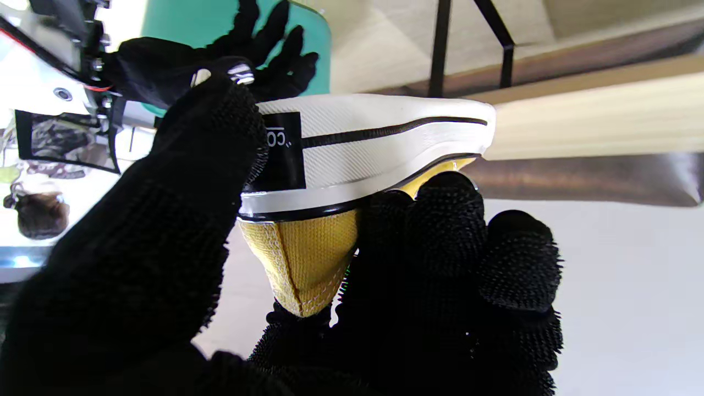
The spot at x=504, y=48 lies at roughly 434 millimeters from the camera.
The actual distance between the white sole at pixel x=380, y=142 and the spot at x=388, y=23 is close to 392 millimeters.
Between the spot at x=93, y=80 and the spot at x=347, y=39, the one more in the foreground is the spot at x=93, y=80.
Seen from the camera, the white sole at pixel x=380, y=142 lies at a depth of 116 millimeters.
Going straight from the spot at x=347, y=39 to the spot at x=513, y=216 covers 477 millimeters.
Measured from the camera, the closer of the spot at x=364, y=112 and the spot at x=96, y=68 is the spot at x=364, y=112.
